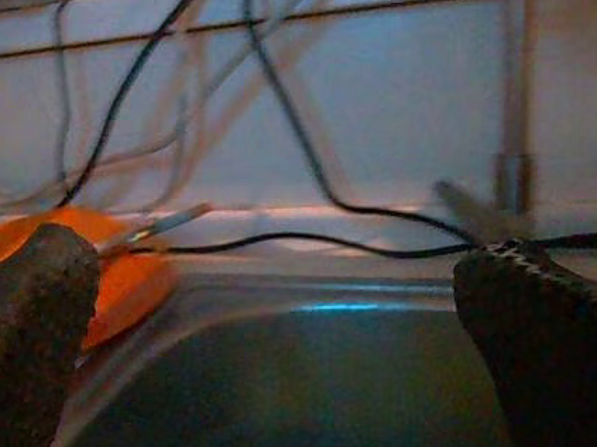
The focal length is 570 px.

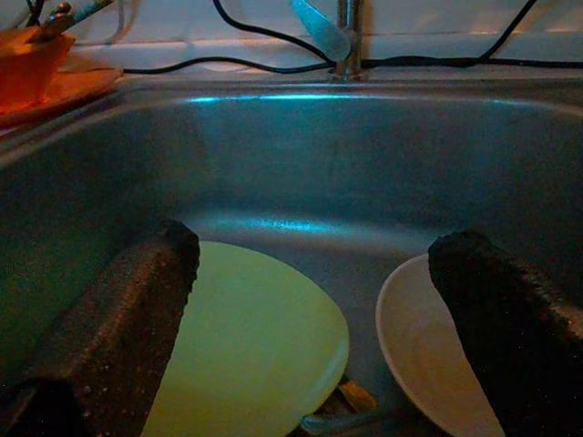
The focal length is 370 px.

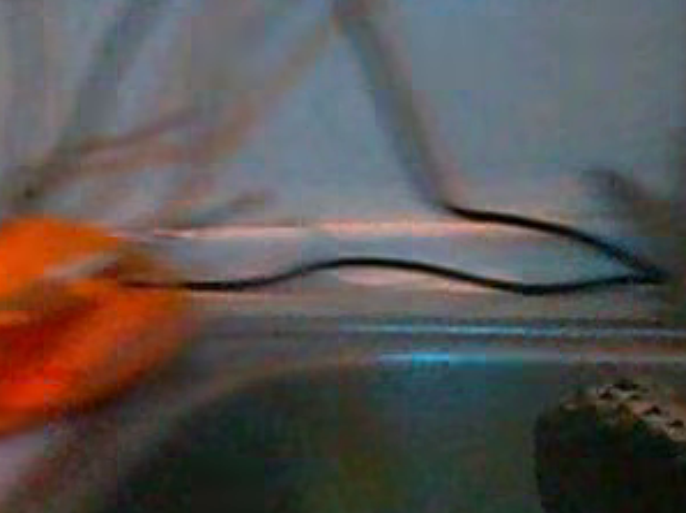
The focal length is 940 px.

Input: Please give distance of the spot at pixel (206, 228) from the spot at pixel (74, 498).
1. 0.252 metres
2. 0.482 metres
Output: 1
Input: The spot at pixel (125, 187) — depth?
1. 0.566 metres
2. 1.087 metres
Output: 1
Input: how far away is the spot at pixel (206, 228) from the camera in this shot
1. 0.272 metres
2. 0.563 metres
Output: 2
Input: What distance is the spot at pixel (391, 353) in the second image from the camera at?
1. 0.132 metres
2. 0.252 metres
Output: 2
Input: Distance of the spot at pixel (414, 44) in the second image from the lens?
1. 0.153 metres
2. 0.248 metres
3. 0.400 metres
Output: 3
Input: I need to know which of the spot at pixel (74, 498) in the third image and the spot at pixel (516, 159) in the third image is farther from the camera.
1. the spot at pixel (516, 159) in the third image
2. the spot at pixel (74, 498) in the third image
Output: 1
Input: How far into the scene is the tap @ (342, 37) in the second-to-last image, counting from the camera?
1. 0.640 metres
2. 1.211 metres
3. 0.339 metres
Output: 3
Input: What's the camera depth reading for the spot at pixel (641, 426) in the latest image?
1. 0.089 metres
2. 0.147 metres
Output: 1
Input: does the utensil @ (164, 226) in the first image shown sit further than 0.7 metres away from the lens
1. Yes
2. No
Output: 2
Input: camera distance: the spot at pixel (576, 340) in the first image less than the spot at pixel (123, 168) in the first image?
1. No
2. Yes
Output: 2
